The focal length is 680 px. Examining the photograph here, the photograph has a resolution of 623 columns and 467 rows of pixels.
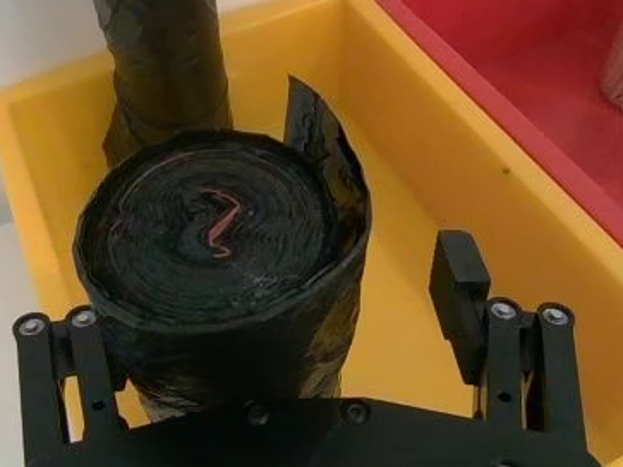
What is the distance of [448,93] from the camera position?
27.5 cm

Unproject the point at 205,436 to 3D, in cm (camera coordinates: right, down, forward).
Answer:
(-1.7, 3.3, 11.0)

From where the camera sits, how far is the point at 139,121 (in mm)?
273

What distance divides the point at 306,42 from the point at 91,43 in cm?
10.2

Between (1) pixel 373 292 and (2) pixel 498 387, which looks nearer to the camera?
(2) pixel 498 387

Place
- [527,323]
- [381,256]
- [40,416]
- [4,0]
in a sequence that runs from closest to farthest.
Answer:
1. [40,416]
2. [527,323]
3. [4,0]
4. [381,256]

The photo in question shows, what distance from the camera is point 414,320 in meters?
0.286

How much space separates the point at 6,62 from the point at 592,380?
0.855ft

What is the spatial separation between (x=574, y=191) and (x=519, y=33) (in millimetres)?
176

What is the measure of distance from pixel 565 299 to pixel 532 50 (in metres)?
0.208

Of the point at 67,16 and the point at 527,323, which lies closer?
the point at 527,323

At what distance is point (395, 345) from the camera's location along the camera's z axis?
27.9 centimetres

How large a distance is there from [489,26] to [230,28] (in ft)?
0.495

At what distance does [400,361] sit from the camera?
0.903ft

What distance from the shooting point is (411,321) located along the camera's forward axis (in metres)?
0.285

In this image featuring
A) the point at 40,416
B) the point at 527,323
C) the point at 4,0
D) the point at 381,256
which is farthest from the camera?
the point at 381,256

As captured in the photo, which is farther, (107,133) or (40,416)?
(107,133)

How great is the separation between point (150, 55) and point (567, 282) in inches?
6.59

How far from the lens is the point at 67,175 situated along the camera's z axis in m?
0.309

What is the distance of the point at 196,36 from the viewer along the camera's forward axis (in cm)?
24.6

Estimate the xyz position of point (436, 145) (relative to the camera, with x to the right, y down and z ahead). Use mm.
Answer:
(53, -38, 288)

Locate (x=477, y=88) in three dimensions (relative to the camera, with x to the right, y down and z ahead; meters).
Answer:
(0.068, -0.060, 0.280)

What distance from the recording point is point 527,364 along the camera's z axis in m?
0.146
